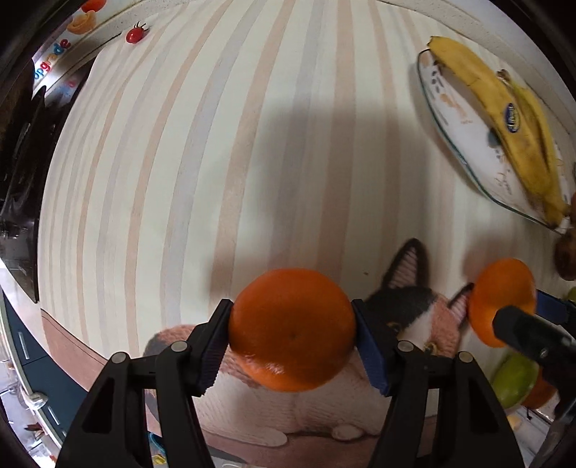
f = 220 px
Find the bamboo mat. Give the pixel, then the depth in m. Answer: I can't see the bamboo mat here.
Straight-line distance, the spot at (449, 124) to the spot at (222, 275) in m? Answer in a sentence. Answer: The distance separating the spot at (449, 124) and the spot at (222, 275) is roughly 0.199m.
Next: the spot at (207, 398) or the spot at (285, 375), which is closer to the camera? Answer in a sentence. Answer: In the comparison between the spot at (207, 398) and the spot at (285, 375), the closer to the camera is the spot at (285, 375).
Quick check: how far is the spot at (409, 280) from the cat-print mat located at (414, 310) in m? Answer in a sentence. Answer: The spot at (409, 280) and the cat-print mat located at (414, 310) are 0.021m apart.
